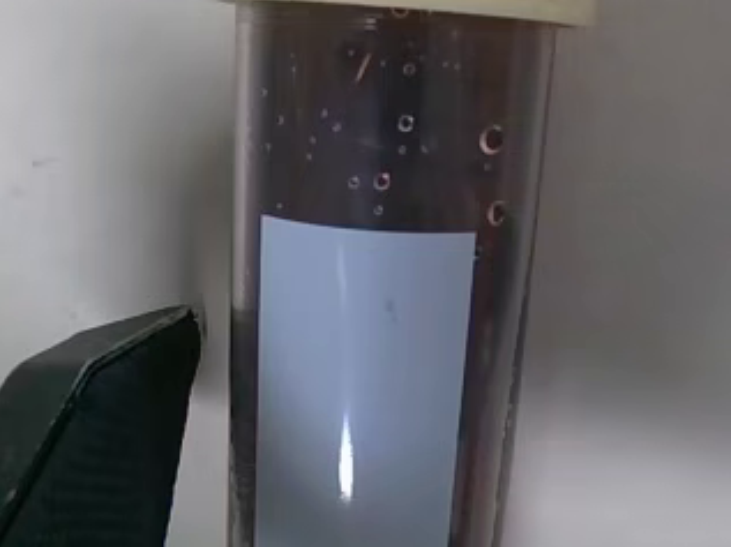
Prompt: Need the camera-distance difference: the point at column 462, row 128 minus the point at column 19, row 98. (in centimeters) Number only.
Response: -2.6

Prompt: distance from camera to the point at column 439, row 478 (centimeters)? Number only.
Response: 8.3

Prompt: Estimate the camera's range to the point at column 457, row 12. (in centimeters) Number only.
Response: 7.2

